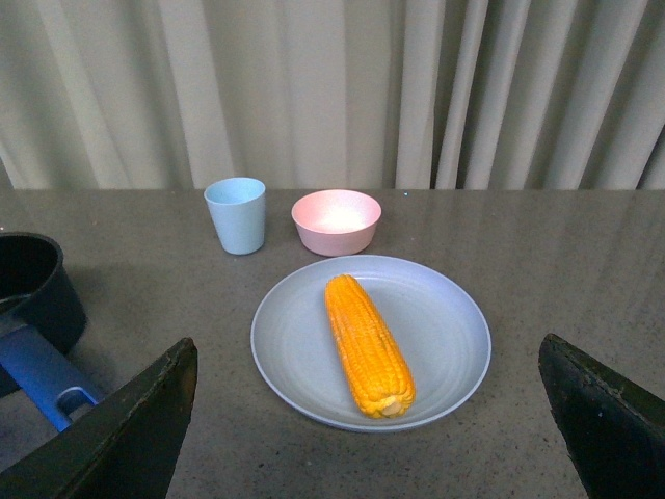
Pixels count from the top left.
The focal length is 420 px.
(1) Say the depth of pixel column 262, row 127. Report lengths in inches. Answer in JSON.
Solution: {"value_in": 27.4}
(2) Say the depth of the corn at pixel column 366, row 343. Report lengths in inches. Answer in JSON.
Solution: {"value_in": 14.1}
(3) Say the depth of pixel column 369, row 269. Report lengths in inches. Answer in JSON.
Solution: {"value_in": 19.4}
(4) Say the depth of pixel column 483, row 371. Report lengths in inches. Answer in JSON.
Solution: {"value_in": 13.7}
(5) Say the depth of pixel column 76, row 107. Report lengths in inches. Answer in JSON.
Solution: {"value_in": 25.7}
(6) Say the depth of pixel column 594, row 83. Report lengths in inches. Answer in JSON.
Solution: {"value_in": 24.5}
